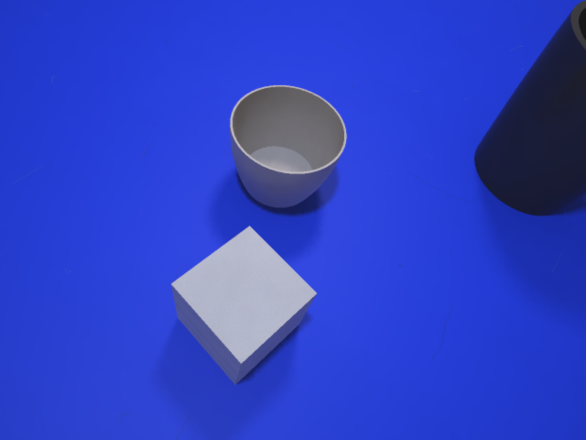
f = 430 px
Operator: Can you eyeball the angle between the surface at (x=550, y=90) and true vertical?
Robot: about 2 degrees
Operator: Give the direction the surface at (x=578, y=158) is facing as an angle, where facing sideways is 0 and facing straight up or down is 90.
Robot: about 3 degrees
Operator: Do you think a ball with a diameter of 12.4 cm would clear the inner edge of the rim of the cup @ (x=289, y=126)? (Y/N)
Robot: N
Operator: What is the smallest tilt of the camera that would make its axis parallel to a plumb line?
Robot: about 33 degrees
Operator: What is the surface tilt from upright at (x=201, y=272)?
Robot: about 90 degrees
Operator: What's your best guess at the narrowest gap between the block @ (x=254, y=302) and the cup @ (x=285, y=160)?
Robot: about 3.3 cm
